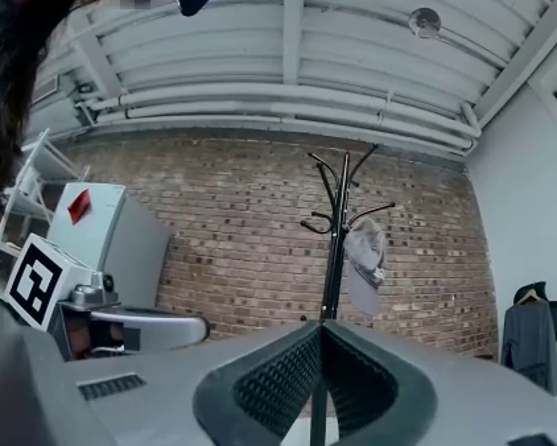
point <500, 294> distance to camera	0.98 m
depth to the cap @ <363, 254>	0.49 m
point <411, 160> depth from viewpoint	1.51 m
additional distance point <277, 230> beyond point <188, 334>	1.19 m
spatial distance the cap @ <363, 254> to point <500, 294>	1.75 m
